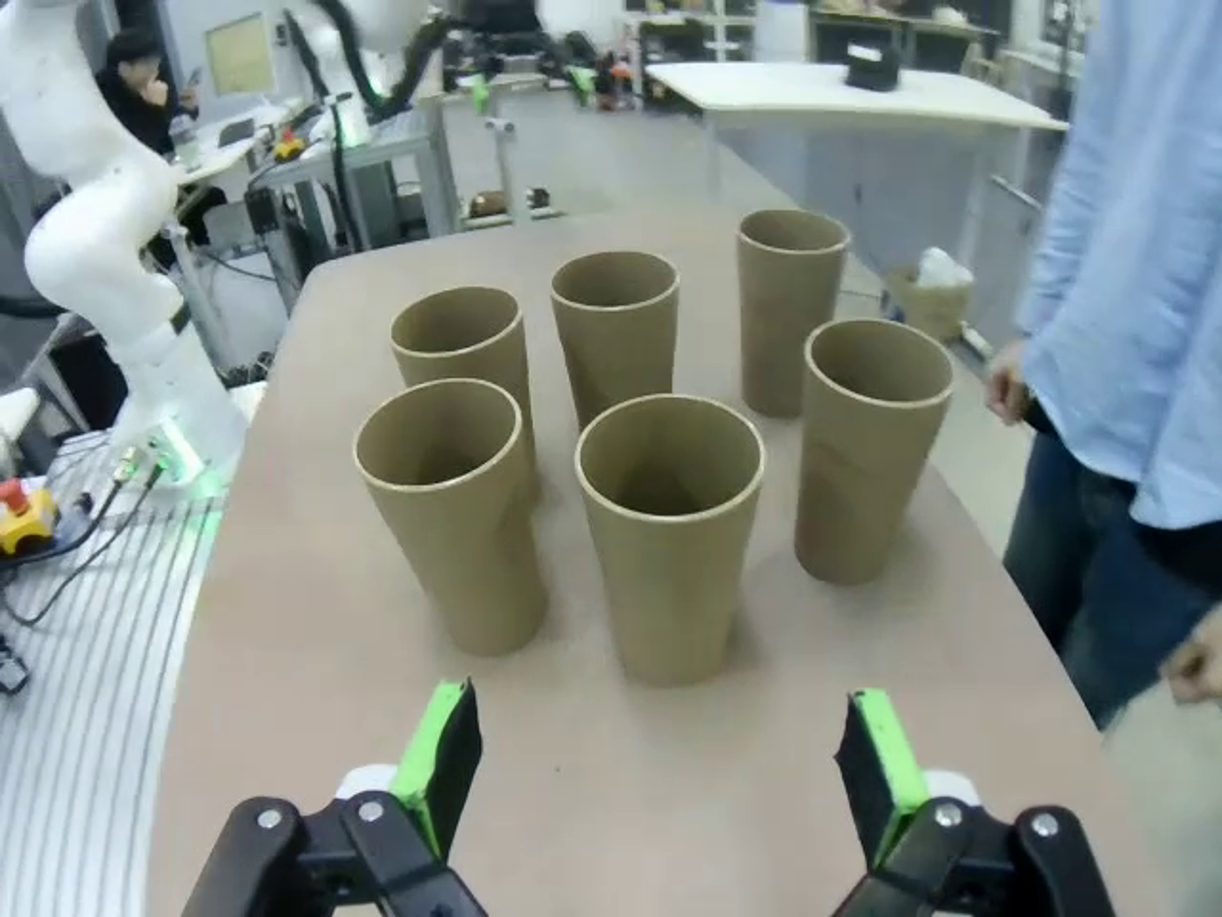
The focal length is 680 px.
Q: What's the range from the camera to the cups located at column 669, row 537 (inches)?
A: Looks like 11.2 inches.
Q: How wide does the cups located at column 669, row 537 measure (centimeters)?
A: About 7.1 centimeters.
